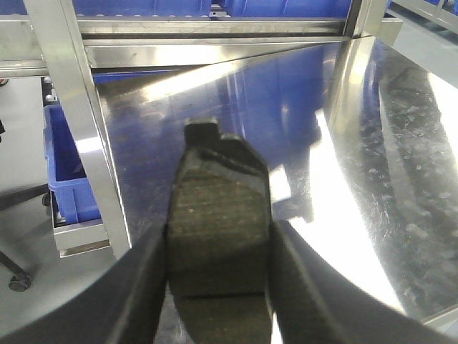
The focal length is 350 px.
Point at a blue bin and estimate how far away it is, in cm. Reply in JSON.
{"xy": [69, 183], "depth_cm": 97.7}
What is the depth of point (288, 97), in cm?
61.5
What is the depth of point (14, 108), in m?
2.055
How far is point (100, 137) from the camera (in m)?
0.670
